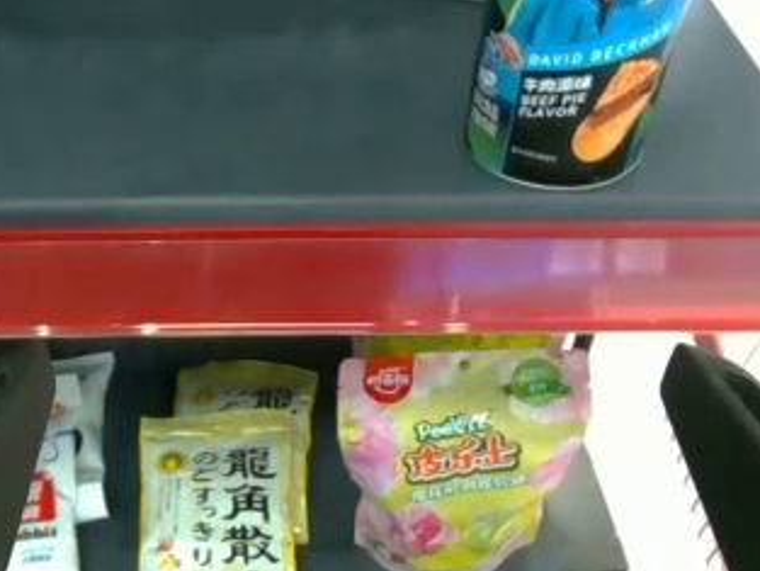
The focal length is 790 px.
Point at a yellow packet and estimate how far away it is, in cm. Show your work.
Position in the image: (219, 518)
Edges: (141, 521), (287, 516)
Size in pixels = √((287 − 141)² + (521 − 516)²) = 146 px
Physical size ≈ 13.1 cm
Depth = focal length × physical size ÷ size in pixels = 790 × 13.1 ÷ 146 = 70.9 cm
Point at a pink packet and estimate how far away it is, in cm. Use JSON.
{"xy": [464, 455], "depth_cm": 59.3}
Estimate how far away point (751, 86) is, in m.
0.33
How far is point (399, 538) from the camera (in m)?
0.68
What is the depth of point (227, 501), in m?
0.71
